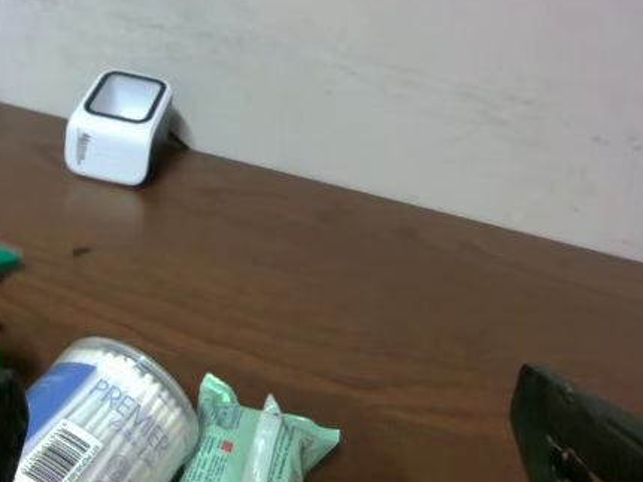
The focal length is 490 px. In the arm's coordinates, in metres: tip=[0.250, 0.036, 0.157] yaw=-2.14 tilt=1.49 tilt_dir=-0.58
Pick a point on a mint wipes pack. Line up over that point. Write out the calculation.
Mint wipes pack: pixel (258, 449)
Where the gripper would land: below the image
Offset right in the image ≈ 0.020 m
Offset up in the image ≈ 0.091 m
Image right, in the arm's axes = (cos(yaw), sin(yaw)) = (cos(-2.14), sin(-2.14)) = (-0.539, -0.842)
Image up, in the arm's axes = (-sin(yaw), cos(yaw)) = (0.842, -0.539)
Move = offset right × image right + offset up × image up = 0.020 × (-0.539, -0.842) + 0.091 × (0.842, -0.539) = (0.066, -0.066) m
Goal = tip + move = (0.250, 0.036) + (0.066, -0.066) = (0.316, -0.030) m
Distance to move = √(0.066² + (-0.066)²) = 0.093 m
Lined up before moving (within 0.02 m)? 0.093 ≥ 0.02, so no
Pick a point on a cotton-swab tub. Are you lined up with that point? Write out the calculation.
Cotton-swab tub: pixel (112, 421)
Where the gripper would land: below the image
Offset right in the image ≈ -0.045 m
Offset up in the image ≈ 0.066 m
Image right, in the arm's axes = (cos(yaw), sin(yaw)) = (cos(-2.14), sin(-2.14)) = (-0.539, -0.842)
Image up, in the arm's axes = (-sin(yaw), cos(yaw)) = (0.842, -0.539)
Move = offset right × image right + offset up × image up = -0.045 × (-0.539, -0.842) + 0.066 × (0.842, -0.539) = (0.080, 0.002) m
Goal = tip + move = (0.250, 0.036) + (0.080, 0.002) = (0.330, 0.038) m
Distance to move = √(0.080² + 0.002²) = 0.080 m
Lined up (within 0.02 m)? 0.080 ≥ 0.02, so no
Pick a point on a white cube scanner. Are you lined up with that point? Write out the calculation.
White cube scanner: pixel (117, 132)
Where the gripper would land: below the image
Offset right in the image ≈ -0.134 m
Offset up in the image ≈ 0.409 m
Image right, in the arm's axes = (cos(yaw), sin(yaw)) = (cos(-2.14), sin(-2.14)) = (-0.539, -0.842)
Image up, in the arm's axes = (-sin(yaw), cos(yaw)) = (0.842, -0.539)
Move = offset right × image right + offset up × image up = -0.134 × (-0.539, -0.842) + 0.409 × (0.842, -0.539) = (0.417, -0.108) m
Goal = tip + move = (0.250, 0.036) + (0.417, -0.108) = (0.667, -0.072) m
Distance to move = √(0.417² + (-0.108)²) = 0.431 m
Lined up (within 0.02 m)? 0.431 ≥ 0.02, so no
